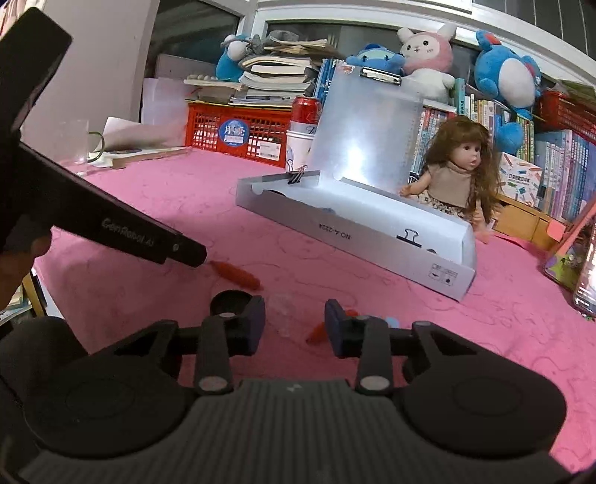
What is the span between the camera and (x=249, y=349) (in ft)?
0.30

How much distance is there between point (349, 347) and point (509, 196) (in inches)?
24.93

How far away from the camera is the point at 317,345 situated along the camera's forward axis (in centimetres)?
16.4

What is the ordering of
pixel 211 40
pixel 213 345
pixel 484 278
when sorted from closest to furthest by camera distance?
pixel 213 345
pixel 484 278
pixel 211 40

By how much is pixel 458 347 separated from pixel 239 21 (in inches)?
44.57

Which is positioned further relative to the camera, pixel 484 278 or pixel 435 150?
pixel 435 150

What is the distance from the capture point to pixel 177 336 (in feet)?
0.26

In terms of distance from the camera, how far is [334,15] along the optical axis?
0.70 m

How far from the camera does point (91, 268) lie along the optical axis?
184mm

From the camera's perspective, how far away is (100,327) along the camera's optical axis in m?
0.14

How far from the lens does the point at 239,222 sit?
31.5cm

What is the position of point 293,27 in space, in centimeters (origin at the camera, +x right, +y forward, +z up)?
(-0.6, 80.1, 76.2)

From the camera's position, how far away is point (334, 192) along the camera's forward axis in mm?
511

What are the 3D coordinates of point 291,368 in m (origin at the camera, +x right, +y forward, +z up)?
(-0.002, 0.146, -0.075)

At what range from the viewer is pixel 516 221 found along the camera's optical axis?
48.6 centimetres

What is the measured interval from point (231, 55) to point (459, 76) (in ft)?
2.20

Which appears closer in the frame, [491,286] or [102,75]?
[491,286]

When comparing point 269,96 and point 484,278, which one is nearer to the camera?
point 484,278

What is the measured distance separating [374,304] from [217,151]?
2.277 feet

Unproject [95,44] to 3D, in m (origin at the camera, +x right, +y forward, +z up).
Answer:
(-0.471, 0.403, 0.457)

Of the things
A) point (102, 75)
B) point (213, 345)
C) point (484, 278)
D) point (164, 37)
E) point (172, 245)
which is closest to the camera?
point (213, 345)

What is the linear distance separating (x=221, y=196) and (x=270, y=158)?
341 mm

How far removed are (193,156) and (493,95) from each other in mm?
765
